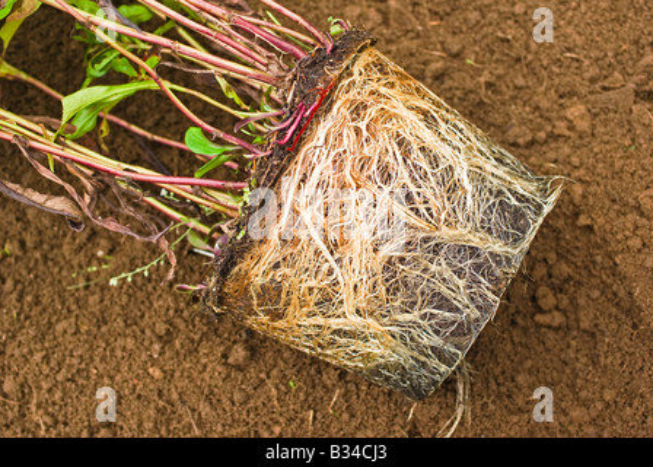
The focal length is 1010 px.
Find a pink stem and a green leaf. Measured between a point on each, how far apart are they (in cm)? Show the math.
Pink stem: at (295, 124), depth ≈ 51.4 cm
Green leaf: at (95, 104), depth ≈ 54.7 cm
Gap across the image ≈ 11.0 cm
Depth gap = 54.7 − 51.4 = 3.3 cm
Total distance = √(gap across the image² + depth gap²) = √(11.0² + 3.3²) = 11.5 cm
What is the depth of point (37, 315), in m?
0.646
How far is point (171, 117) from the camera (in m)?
0.657
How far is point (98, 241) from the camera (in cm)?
65.4
